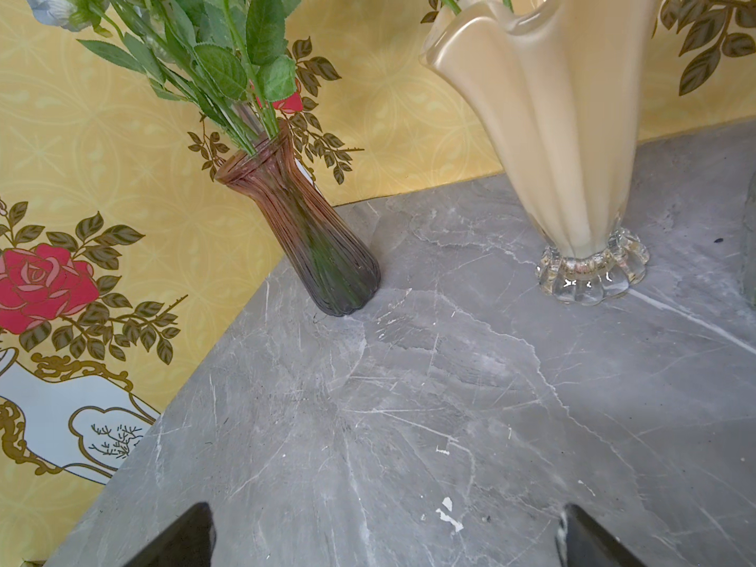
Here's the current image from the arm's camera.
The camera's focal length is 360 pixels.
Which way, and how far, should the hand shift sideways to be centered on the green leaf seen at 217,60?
It's 0.143 m to the left.

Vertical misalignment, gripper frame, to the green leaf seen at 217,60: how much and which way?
Just 0.137 m up.

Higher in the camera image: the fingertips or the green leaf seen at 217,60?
The green leaf seen at 217,60 is higher in the camera image.

